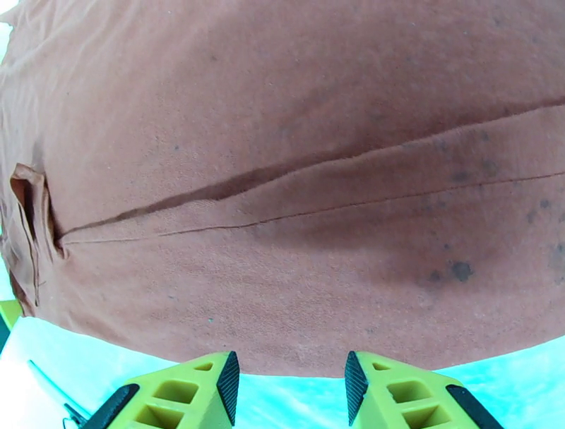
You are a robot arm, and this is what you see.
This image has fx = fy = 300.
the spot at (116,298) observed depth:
0.18m.
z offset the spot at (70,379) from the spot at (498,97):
0.19m.
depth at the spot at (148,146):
0.14m.
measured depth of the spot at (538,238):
0.10m.
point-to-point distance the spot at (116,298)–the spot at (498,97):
0.25m.
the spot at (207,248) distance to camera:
0.14m.
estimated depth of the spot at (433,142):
0.10m.
